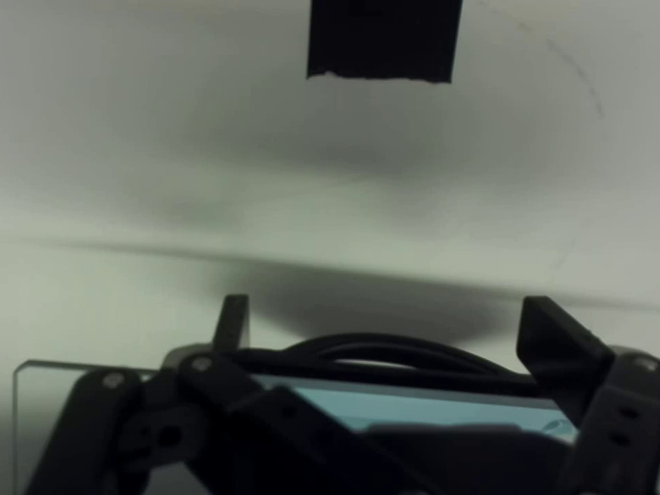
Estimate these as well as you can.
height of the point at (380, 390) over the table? Approximately 0.051 m
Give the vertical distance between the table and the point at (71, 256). Approximately 0.000 m
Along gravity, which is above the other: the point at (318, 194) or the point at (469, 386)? The point at (469, 386)
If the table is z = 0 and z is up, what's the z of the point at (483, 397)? Approximately 0.052 m
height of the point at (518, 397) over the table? Approximately 0.052 m
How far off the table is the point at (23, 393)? Approximately 0.047 m
